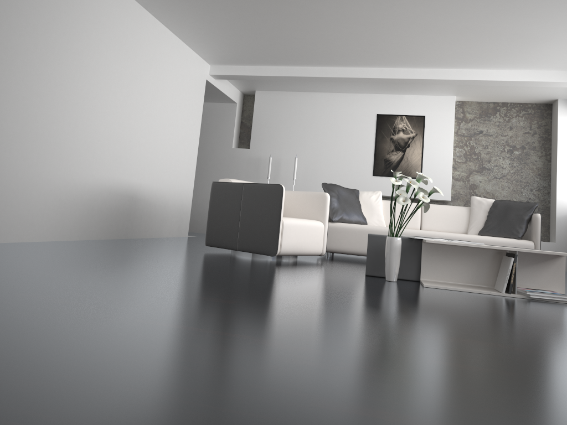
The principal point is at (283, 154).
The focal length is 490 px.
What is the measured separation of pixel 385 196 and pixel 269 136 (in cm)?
215

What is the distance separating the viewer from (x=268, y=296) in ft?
7.51

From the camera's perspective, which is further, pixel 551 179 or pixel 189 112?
pixel 551 179

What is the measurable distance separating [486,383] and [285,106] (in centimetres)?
711

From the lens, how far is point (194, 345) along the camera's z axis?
1.35 m

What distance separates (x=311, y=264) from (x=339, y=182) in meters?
3.65

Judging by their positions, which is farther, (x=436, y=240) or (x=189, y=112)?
(x=189, y=112)

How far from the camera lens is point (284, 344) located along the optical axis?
57.0 inches

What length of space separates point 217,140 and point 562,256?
19.5 feet

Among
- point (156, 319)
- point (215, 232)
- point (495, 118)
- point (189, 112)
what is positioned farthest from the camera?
point (495, 118)

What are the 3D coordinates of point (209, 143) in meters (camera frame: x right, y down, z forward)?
(-1.29, -0.19, 8.43)

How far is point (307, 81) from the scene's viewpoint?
7016 mm

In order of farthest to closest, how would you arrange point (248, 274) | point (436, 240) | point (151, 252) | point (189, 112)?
point (189, 112), point (151, 252), point (436, 240), point (248, 274)

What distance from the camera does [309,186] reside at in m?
7.91

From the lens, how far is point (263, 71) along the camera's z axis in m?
6.96

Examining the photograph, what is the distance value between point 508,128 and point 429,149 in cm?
128

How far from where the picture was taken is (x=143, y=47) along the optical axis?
5350 millimetres

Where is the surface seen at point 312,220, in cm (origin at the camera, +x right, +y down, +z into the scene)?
(27, 62, 454)

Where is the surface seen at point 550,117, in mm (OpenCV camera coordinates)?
(4106, -560, 7492)

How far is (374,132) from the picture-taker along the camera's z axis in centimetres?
780

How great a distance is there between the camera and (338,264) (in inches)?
175

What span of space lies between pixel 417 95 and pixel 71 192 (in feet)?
17.7
